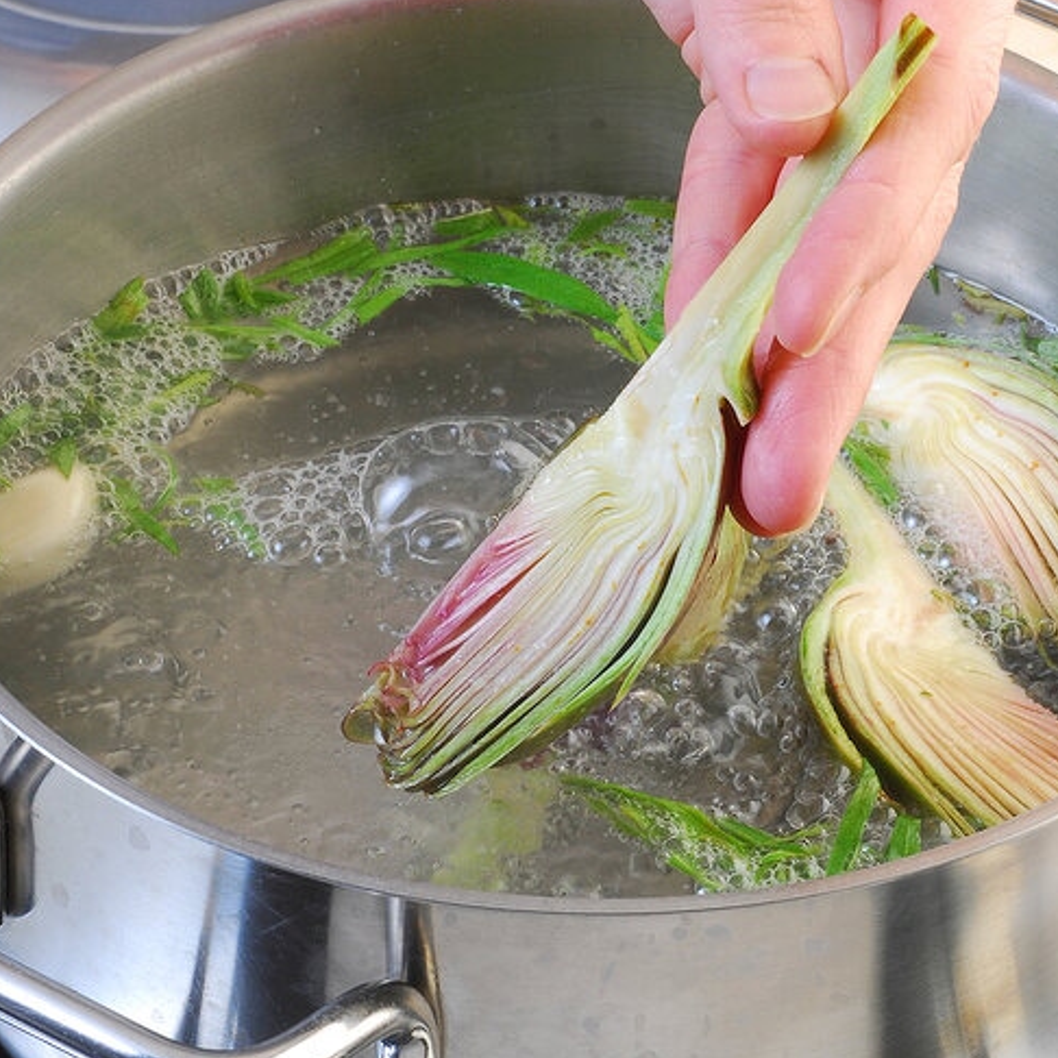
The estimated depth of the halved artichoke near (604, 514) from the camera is 60.8 centimeters.
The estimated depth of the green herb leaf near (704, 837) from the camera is 57.7 centimeters.
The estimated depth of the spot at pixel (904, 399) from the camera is 66.7 centimeters.
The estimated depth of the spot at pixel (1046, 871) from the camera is 50.3 centimeters.
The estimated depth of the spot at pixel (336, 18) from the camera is 65.0 centimeters.
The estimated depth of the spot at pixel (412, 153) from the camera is 68.9 centimeters.
